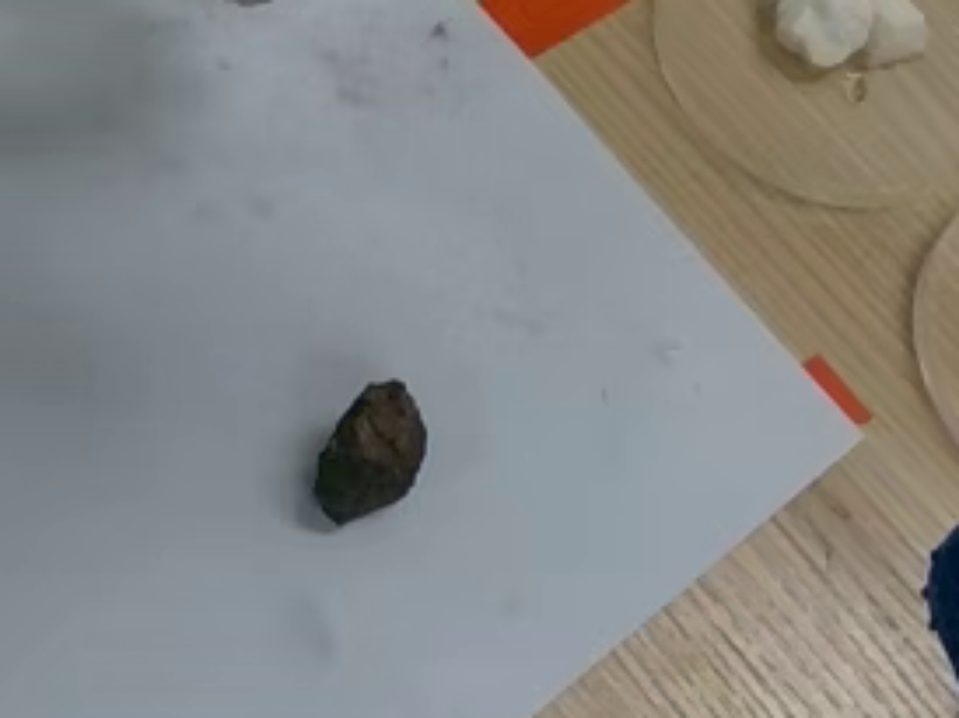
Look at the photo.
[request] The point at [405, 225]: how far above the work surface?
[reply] 0.0 cm
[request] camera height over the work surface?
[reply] 26.5 cm
